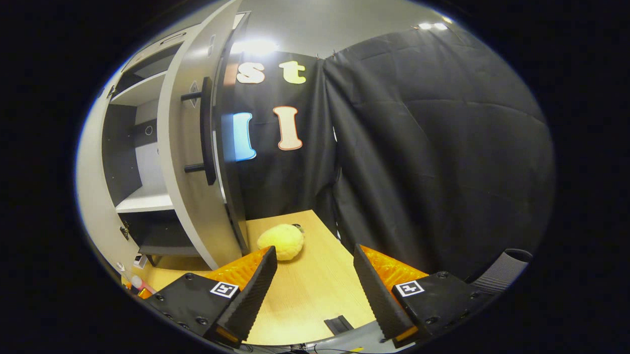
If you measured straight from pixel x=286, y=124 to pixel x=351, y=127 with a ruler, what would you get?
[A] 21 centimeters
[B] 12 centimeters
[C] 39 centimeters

C

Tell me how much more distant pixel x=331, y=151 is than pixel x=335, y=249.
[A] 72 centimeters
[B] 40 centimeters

B

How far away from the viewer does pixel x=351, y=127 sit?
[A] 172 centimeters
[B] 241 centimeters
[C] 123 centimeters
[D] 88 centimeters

D

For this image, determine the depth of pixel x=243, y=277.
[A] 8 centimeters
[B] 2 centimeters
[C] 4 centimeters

A

